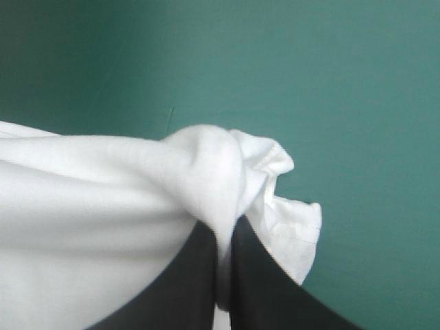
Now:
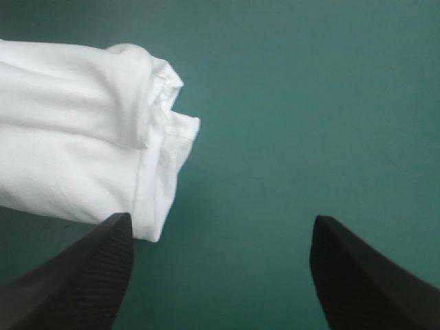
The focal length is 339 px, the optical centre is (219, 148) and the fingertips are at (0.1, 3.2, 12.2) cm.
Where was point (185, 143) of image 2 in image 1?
[307, 249]
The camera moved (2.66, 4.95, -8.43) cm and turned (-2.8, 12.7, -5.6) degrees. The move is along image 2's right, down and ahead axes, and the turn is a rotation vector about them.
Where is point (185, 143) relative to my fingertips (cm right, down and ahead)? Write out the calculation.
In image 1: (307, 249)
Lens distortion: small
Without the rotation = (307, 249) rotated by (2.8, -12.7, 5.6) degrees = (220, 233)
Parallax in y = 233 − 143 = 90 px
Pixels from centre = 233 − 148 = 85 px
Depth = (focal length × move down − pixels from centre × move ahead) / parallax = (339 × 4.95 − 85 × (-8.43)) / 90 = (1678.05 − (-716.55)) / 90 = 2394.6 / 90 = 26.6 cm
Right of the camera = (x − centre x) × depth / focal length = (185 − 219) × 26.6 / 339 = -2.7 cm
Down from the camera = (y − centre y) × depth / focal length = (143 − 148) × 26.6 / 339 = -0.4 cm
Offset = (right, down, depth) − fingertips = (-2.7, -0.4, 26.6) − (0.1, 3.2, 12.2) = (-2.8, -3.6, 14.4) cm
Between the fingers? no
